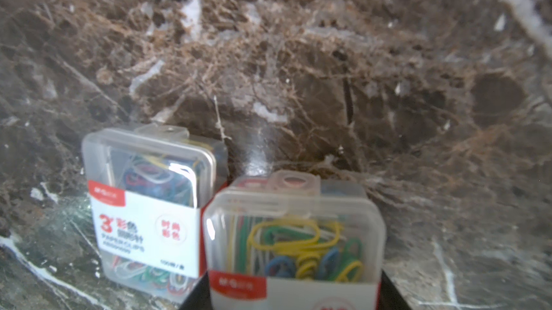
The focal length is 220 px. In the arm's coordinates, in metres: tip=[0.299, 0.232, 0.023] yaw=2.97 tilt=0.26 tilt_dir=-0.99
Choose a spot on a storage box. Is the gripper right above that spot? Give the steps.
Storage box: pixel (303, 265)
Going straight down, the gripper lands at: (298, 241)
Offset right in the picture ≈ 0.008 m
Offset up in the picture ≈ 0.027 m (measured in the arm's xy plane; from this camera angle, the point appears below the landing spot)
Picture right, in the arm's axes = (cos(yaw), sin(yaw)) = (cos(2.97), sin(2.97)) = (-0.985, 0.171)
Picture up, in the arm's axes = (-sin(yaw), cos(yaw)) = (-0.171, -0.985)
Move = offset right × picture right + offset up × picture up = 0.008 × (-0.985, 0.171) + 0.027 × (-0.171, -0.985) = (-0.012, -0.025) m
Target = tip + move = (0.299, 0.232) + (-0.012, -0.025) = (0.287, 0.207) m
Distance to move = √((-0.012)² + (-0.025)²) = 0.028 m
Lined up (within 0.02 m)? 0.028 ≥ 0.02, so no
